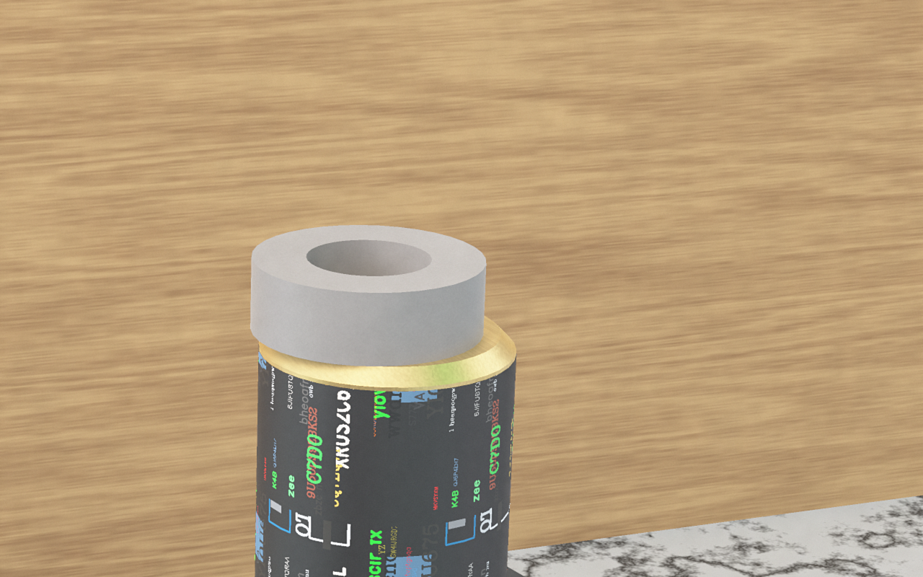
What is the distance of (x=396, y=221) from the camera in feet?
11.742

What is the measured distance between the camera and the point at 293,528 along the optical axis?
2.449ft

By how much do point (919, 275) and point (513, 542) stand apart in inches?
25.73

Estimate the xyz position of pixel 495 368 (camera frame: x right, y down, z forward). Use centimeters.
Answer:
(0.9, 2.0, 74.2)

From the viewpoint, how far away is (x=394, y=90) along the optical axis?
11.574 ft

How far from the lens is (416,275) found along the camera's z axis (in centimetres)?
73.8

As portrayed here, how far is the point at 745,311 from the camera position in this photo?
150.42 inches

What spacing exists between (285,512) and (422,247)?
0.252 ft

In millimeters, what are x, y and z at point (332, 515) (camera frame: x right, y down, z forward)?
(-32, 57, 739)

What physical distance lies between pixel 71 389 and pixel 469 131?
0.571 metres

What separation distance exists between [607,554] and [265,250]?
305.6 cm

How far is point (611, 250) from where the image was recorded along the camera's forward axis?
12.181ft

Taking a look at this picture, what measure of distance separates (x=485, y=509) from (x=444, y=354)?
4.3 cm

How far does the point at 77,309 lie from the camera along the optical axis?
3444mm

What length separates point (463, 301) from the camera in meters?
0.737

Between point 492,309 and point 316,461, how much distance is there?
9.620ft

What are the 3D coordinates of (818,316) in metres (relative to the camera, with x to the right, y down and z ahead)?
(0.468, 0.037, 3.869)

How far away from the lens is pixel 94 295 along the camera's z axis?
344.7cm
